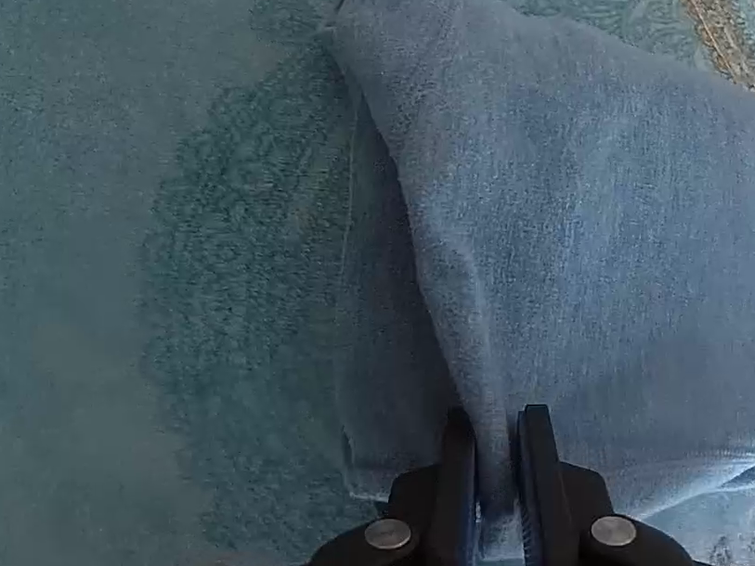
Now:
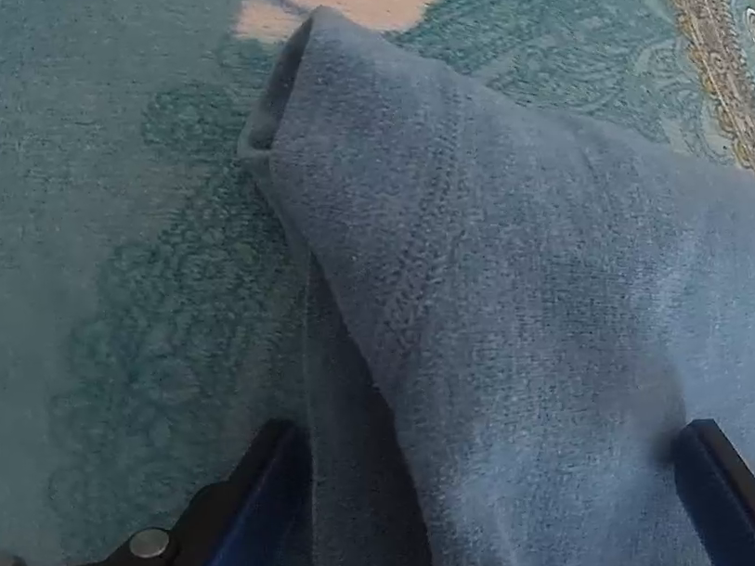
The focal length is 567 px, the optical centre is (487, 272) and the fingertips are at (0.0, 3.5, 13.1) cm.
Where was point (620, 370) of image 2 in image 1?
[568, 168]
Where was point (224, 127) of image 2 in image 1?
[307, 23]
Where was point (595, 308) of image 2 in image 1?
[548, 121]
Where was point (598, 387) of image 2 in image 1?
[549, 175]
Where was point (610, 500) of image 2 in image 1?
[570, 276]
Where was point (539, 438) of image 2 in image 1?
[498, 194]
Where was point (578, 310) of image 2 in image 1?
[534, 120]
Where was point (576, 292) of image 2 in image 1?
[533, 109]
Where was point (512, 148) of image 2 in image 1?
[495, 24]
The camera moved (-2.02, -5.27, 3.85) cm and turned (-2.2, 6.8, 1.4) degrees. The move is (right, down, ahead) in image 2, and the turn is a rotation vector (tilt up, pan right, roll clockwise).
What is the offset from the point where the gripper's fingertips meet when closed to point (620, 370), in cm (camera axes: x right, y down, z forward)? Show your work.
In image 1: (568, 168)
Lens distortion: small
With the camera's turn undone = (568, 168) rotated by (2.2, -6.8, -1.4) degrees = (498, 145)
Disparity in y = 145 - 370 = -225 px
Pixels from centre = 145 - 272 = -127 px
Depth = (focal length * move down - pixels from centre * move ahead) / disparity = (567 * (-5.27) - (-127) * 3.85) / (-225) = (-2988.09 - (-488.95)) / (-225) = -2499.14 / (-225) = 11.1 cm
Right of the camera = (x - centre x) * depth / focal length = (620 - 487) * 11.1 / 567 = 2.6 cm
Down from the camera = (y - centre y) * depth / focal length = (370 - 272) * 11.1 / 567 = 1.9 cm
From the fingertips = (right, down, depth) - fingertips = (2.6, 1.9, 11.1) - (0.0, 3.5, 13.1) = (2.6, -1.6, -2.0) cm
Would closing now pinch that exact spot? no
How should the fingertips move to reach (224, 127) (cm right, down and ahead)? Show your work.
In image 1: (307, 23)
Lens distortion: too large to triangulate
Depth by eye ≈ 11.5 cm
Right of the camera ≈ -5.9 cm
Down from the camera ≈ -3.3 cm
From the fingertips = (right, down, depth) - fingertips = (-5.9, -3.3, 11.5) - (0.0, 3.5, 13.1) = (-5.9, -6.8, -1.6) cm
Would closing now pinch that exact spot? no
